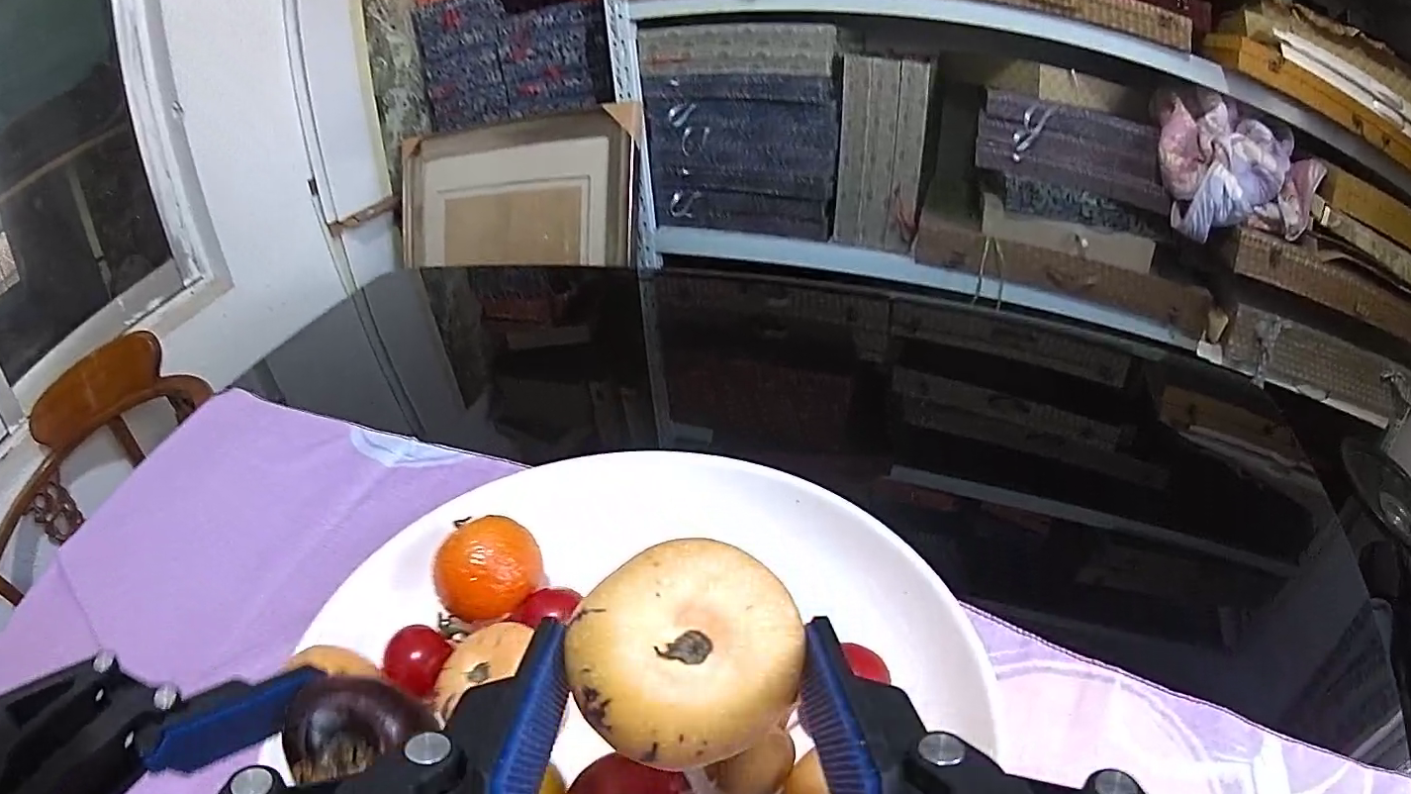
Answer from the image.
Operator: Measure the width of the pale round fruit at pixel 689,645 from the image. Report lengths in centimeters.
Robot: roughly 4.3cm
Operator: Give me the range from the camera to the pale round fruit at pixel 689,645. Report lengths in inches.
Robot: About 4.0in from the camera.
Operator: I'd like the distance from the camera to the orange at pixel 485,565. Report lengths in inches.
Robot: Close to 8.6in.
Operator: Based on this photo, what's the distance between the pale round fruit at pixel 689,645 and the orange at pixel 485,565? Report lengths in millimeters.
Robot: Looks like 138mm.
